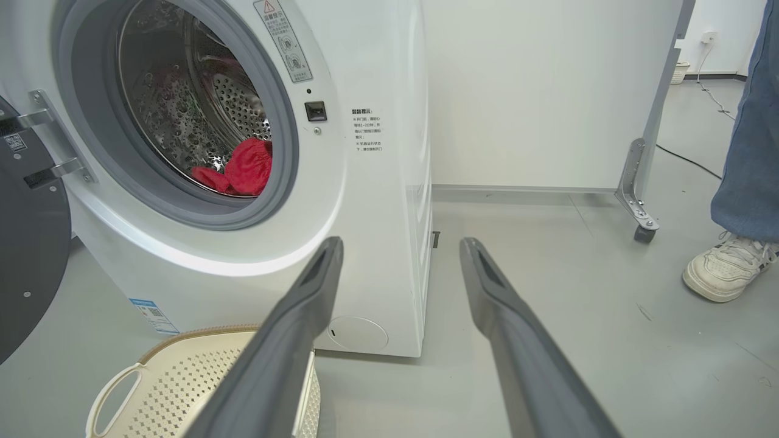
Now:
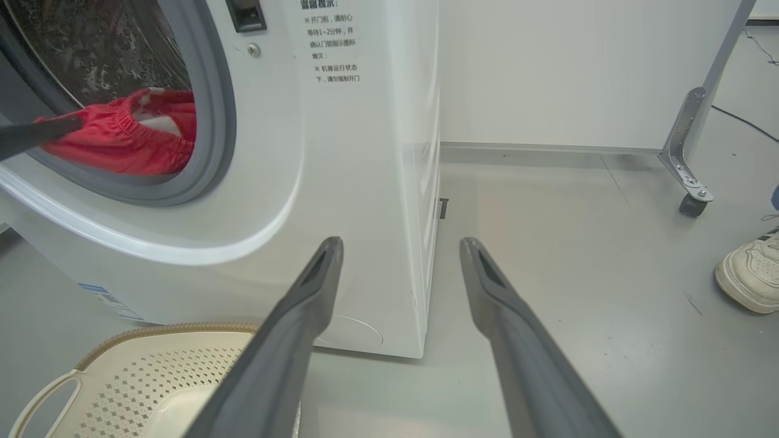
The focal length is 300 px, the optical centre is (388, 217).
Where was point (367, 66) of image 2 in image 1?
[386, 142]
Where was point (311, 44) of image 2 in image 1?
[355, 131]
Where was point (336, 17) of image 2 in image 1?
[371, 118]
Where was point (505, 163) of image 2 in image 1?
[488, 202]
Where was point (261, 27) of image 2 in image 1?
[324, 119]
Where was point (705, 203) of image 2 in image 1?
[653, 231]
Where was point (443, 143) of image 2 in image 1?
[434, 185]
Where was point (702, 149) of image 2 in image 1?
[656, 187]
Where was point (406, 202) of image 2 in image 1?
[408, 224]
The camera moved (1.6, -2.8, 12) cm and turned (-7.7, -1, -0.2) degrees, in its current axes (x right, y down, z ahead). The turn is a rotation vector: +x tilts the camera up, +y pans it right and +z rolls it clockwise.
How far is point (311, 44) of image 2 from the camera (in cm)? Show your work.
In image 1: (355, 131)
Lens distortion: small
Without the rotation = (355, 131) rotated by (7.7, 1, 0.2) degrees = (359, 85)
Disparity in x = 359 − 311 = 48 px
Pixels from centre = 359 − 388 = -29 px
Depth = (focal length × move right − pixels from centre × move ahead) ÷ disparity = (300 × 1.6 − (-29) × 12) ÷ 48 = (480 − (-348)) ÷ 48 = 828 ÷ 48 = 17.2 cm
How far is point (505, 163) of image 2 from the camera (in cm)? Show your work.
In image 1: (488, 202)
Lens distortion: small
Without the rotation = (488, 202) rotated by (7.7, 1, 0.2) degrees = (496, 161)
Disparity in x = 496 − 505 = -9 px, too small to triangulate
Depth by eye ≈ 84.9 cm
